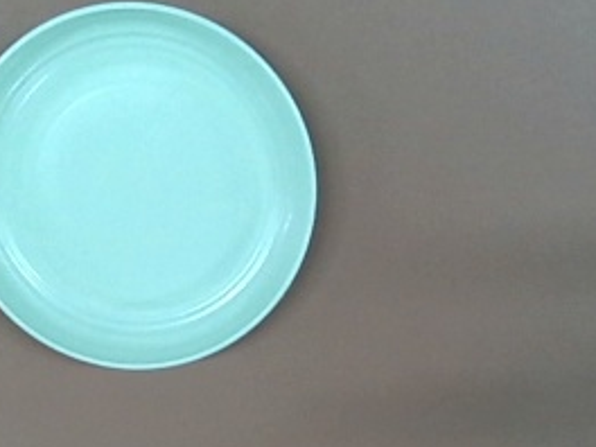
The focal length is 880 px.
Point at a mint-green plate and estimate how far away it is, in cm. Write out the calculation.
Pixel: (136, 159)
Endpoints: (133, 3), (133, 369)
Span in the image = 369 - 3 = 366 px
True span: about 19.8 cm
Depth = focal length * true span / span in the image = 880 * 19.8 / 366 = 47.6 cm
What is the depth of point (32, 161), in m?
0.487
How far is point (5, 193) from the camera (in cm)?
48.9
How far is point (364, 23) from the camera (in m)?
0.473
